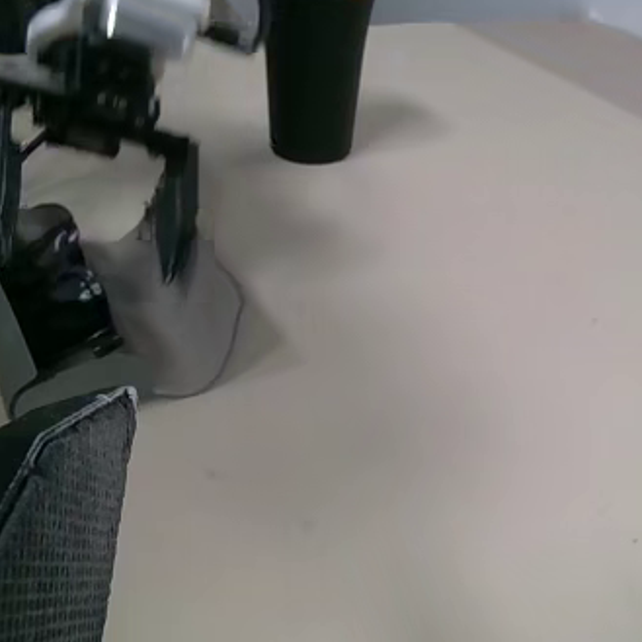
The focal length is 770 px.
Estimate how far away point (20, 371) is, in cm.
31.3
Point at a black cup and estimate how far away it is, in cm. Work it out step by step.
Position in the image: (303, 129)
Edge pixels: (268, 65), (360, 65)
Span in pixels = 360 − 268 = 92 px
Actual span ≈ 6.1 cm
Distance = focal length × actual span / span in pixels = 770 × 6.1 / 92 = 51.1 cm
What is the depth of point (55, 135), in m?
0.35
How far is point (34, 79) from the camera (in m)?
0.33
